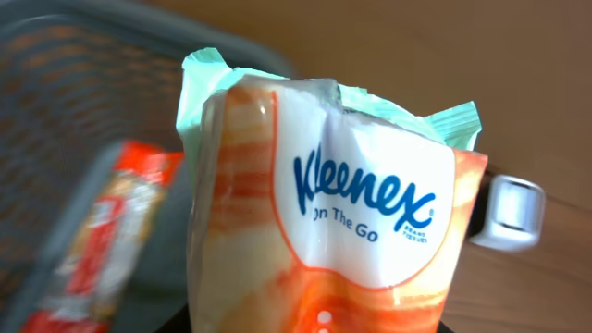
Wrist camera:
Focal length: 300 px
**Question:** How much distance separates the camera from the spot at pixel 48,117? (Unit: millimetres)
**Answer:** 360

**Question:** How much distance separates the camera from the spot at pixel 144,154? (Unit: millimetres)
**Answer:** 463

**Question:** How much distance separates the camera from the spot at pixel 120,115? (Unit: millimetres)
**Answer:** 413

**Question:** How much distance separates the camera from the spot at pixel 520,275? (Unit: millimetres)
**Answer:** 580

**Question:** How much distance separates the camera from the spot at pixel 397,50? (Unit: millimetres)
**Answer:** 445

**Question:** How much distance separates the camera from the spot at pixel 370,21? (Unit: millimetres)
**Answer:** 418

